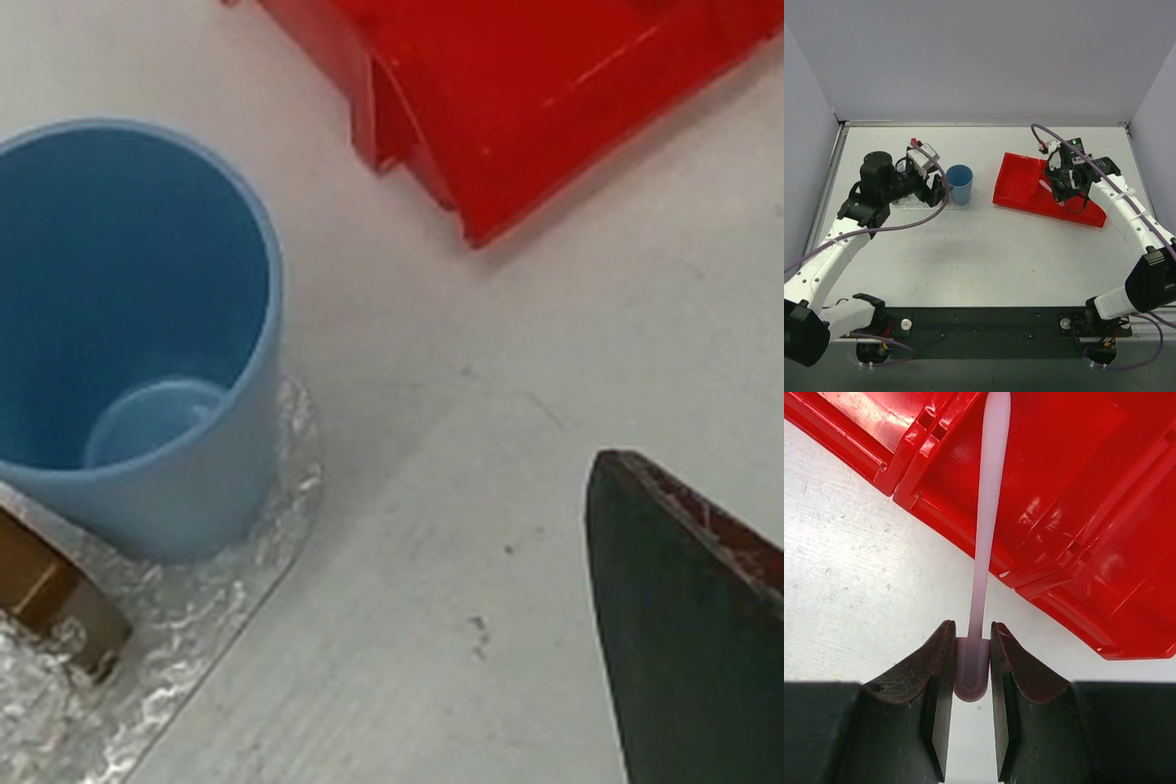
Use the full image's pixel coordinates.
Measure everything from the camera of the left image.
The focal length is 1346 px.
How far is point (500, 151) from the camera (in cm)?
40.2
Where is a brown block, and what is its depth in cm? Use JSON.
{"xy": [36, 587], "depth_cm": 31.6}
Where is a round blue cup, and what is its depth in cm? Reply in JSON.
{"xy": [93, 325], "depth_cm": 37.2}
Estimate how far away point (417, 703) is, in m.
0.38
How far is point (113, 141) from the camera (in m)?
0.31
